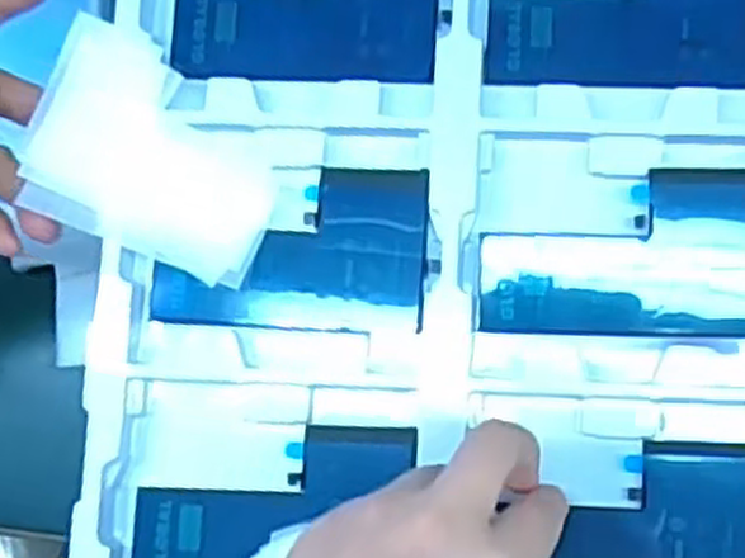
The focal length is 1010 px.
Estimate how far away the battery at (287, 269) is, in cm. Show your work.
Edges: (153, 267), (425, 267)
Actual span ≈ 10.9 cm
Apparent span = 425 − 153 = 272 px
Distance from the camera = focal length × actual span / apparent span = 1010 × 10.9 / 272 = 40.5 cm
